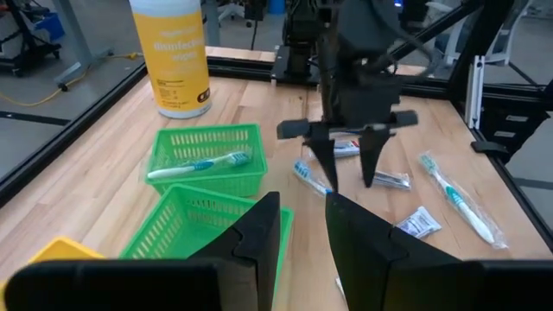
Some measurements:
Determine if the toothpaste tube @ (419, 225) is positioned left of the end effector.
No.
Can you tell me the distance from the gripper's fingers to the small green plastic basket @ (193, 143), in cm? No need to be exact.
34 cm away.
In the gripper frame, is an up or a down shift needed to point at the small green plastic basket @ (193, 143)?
You'd move down.
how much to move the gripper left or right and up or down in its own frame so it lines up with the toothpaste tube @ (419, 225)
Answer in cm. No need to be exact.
Go 17 cm right and 15 cm down.
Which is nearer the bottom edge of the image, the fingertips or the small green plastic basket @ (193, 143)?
The fingertips are nearer the bottom of the image than the small green plastic basket @ (193, 143).
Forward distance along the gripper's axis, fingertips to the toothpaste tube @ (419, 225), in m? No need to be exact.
0.22 m or so.
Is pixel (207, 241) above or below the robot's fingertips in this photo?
In the photo, pixel (207, 241) is below the robot's fingertips.
